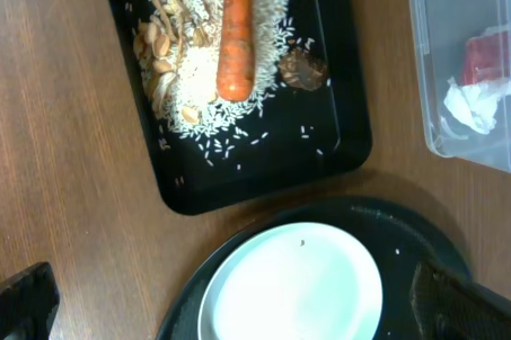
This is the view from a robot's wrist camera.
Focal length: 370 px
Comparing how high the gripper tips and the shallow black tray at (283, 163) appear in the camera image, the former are lower.
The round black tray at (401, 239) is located 34.1 cm from the end effector's fingertips.
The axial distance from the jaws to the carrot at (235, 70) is 20.8 cm.
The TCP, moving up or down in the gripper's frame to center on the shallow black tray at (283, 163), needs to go 8.9 cm down.
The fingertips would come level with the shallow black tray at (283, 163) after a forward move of 23.3 cm.
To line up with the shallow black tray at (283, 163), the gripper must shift right.
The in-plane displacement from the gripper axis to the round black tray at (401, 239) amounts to 17.1 cm right and 17.9 cm down.
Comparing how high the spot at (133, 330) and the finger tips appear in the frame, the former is lower.
